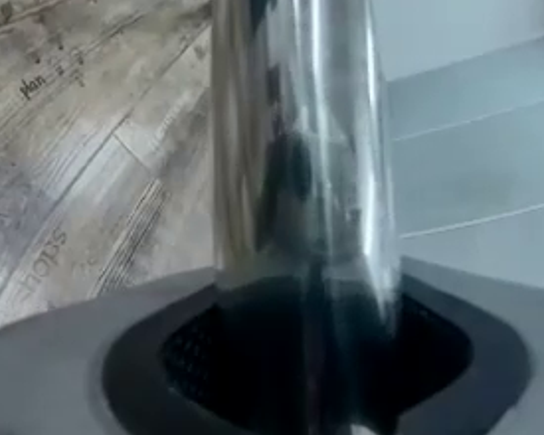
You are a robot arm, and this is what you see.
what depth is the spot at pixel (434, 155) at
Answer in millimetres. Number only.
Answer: 2472
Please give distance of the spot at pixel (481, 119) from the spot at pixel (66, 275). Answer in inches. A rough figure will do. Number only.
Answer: 123
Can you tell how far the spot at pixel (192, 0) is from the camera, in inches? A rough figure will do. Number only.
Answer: 22
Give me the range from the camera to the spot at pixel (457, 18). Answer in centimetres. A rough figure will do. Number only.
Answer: 249
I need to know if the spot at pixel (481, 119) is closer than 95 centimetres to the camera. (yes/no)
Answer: no
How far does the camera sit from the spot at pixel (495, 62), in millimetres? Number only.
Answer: 2547
